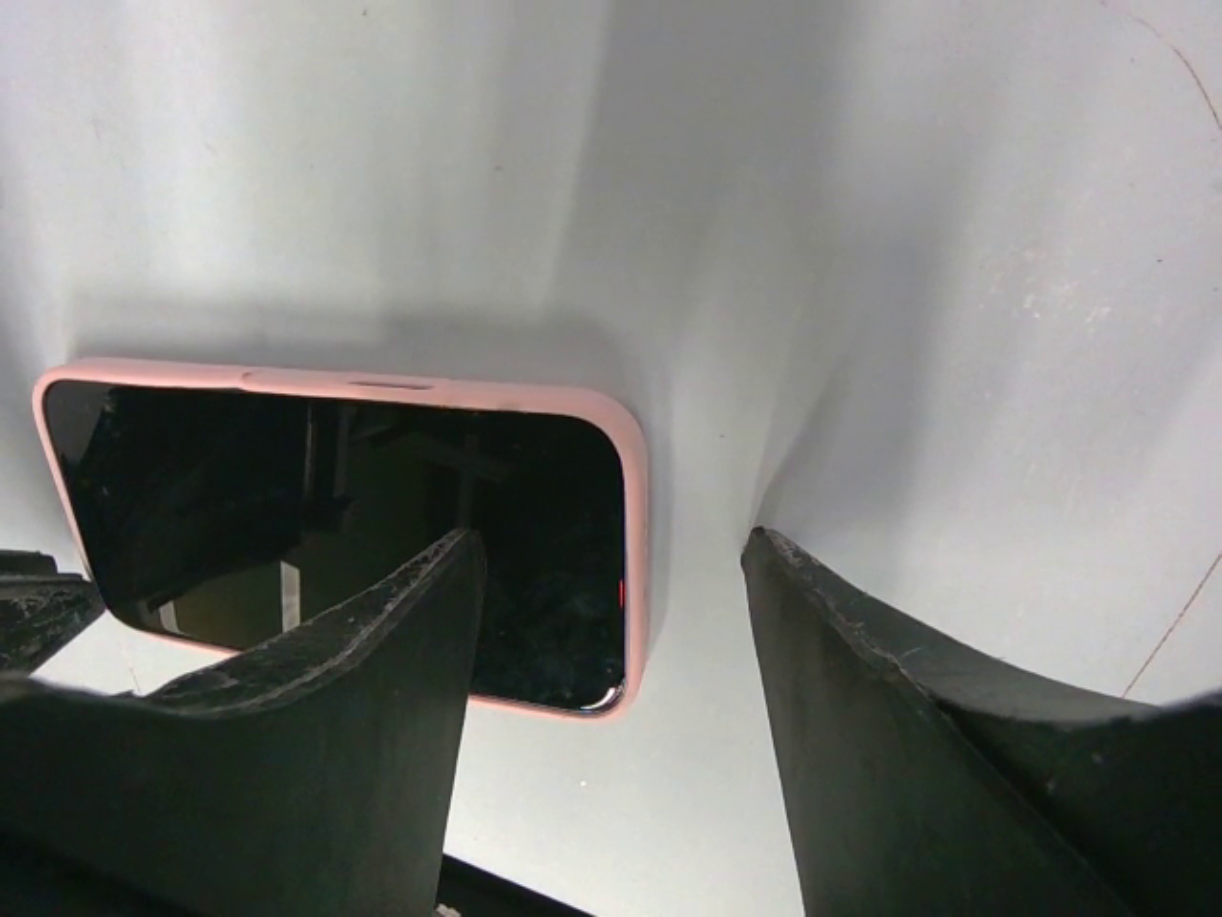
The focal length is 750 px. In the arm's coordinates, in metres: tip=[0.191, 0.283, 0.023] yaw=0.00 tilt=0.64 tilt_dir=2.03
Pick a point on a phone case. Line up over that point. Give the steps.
Phone case: at (596, 409)
Going straight down, the gripper lands at: (615, 546)
Offset right in the picture ≈ -0.004 m
Offset up in the picture ≈ 0.027 m
Picture right, in the arm's axes = (cos(yaw), sin(yaw)) = (cos(0.00), sin(0.00)) = (1.000, 0.000)
Picture up, in the arm's axes = (-sin(yaw), cos(yaw)) = (0.000, 1.000)
Move = offset right × picture right + offset up × picture up = -0.004 × (1.000, 0.000) + 0.027 × (0.000, 1.000) = (-0.004, 0.027) m
Goal = tip + move = (0.191, 0.283) + (-0.004, 0.027) = (0.187, 0.310) m
Distance to move = √((-0.004)² + 0.027²) = 0.027 m
Lined up to begin with (within 0.02 m)? 0.027 ≥ 0.02, so no
